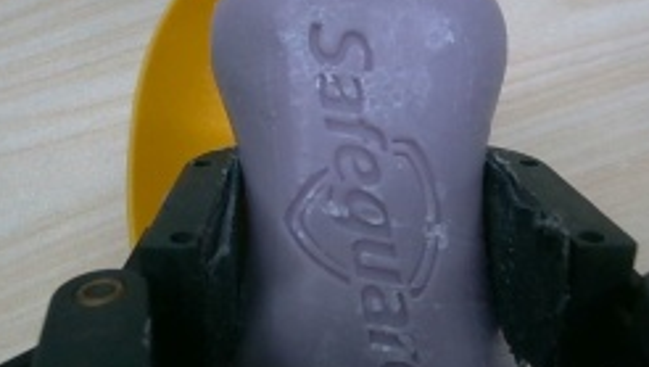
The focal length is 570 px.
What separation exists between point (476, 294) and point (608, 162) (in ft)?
0.369

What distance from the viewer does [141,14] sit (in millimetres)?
179

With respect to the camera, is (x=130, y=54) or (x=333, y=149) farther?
(x=130, y=54)

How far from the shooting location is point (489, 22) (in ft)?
0.276

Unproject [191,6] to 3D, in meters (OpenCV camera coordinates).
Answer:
(-0.030, -0.040, 0.126)

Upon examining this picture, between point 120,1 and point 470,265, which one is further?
point 120,1

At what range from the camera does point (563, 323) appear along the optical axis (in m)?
0.072

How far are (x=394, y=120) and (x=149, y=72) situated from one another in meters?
0.065

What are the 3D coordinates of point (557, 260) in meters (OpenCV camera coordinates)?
(0.029, 0.009, 0.073)

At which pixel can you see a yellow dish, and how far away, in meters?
(180, 128), 0.129 meters

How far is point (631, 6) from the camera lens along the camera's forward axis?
0.178m

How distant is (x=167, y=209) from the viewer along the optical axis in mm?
80

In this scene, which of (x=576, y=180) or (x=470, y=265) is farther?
(x=576, y=180)

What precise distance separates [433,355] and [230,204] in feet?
0.118

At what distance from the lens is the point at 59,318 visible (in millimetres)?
64

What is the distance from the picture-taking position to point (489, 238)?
3.55 inches

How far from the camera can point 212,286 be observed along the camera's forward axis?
0.074 metres
